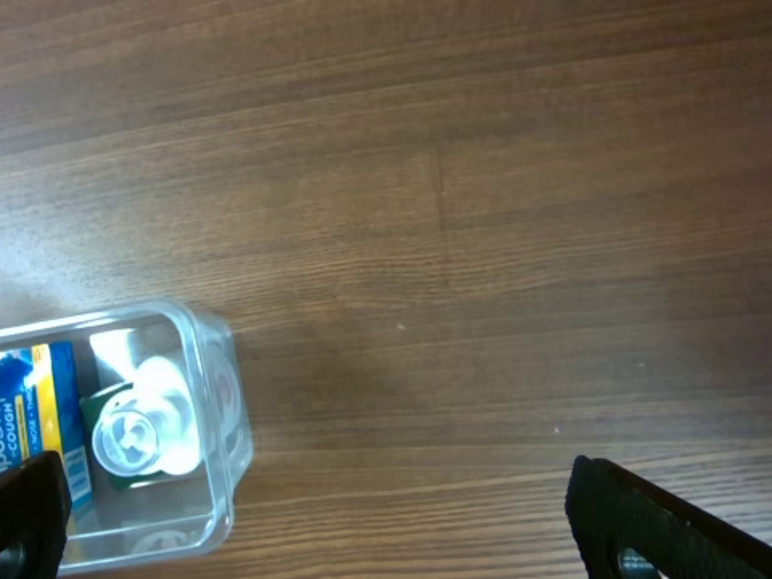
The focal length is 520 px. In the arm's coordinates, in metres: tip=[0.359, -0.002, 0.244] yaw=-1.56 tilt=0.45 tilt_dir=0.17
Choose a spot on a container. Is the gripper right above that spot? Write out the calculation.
Container: at (131, 517)
Spot straight below the gripper: (363, 347)
Gap right in the picture ≈ -0.163 m
Gap up in the picture ≈ -0.122 m
Picture right, in the arm's axes = (cos(yaw), sin(yaw)) = (cos(-1.56), sin(-1.56)) = (0.011, -1.000)
Picture up, in the arm's axes = (-sin(yaw), cos(yaw)) = (1.000, 0.011)
Move = gap right * picture right + gap up * picture up = -0.163 * (0.011, -1.000) + (-0.122) * (1.000, 0.011) = (-0.124, 0.162) m
Goal = tip + move = (0.359, -0.002) + (-0.124, 0.162) = (0.235, 0.160) m
Length of the move = sqrt((-0.124)^2 + 0.162^2) = 0.204 m
Lined up (within 0.02 m)? 0.204 >= 0.02, so no
